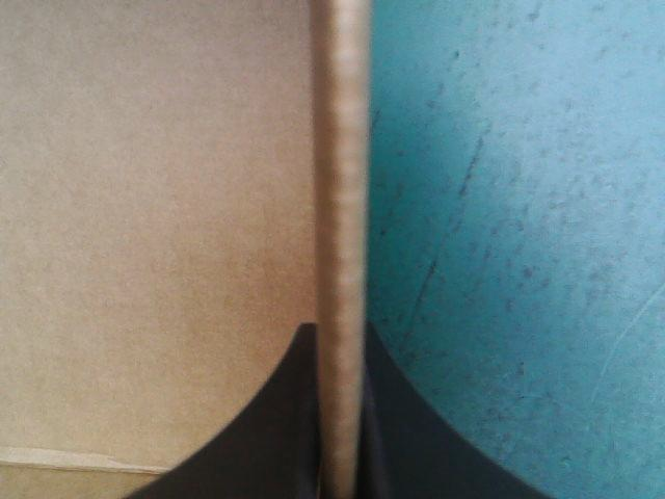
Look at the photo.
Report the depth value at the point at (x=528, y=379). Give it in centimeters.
About 20.5 centimeters from the camera.
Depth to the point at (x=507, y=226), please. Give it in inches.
Somewhere near 8.2 inches.
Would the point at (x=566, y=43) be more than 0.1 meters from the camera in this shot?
Yep.
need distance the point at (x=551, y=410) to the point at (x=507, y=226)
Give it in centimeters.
About 7.4 centimeters, straight-line.
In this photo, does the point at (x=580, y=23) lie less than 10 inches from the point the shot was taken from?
Yep.
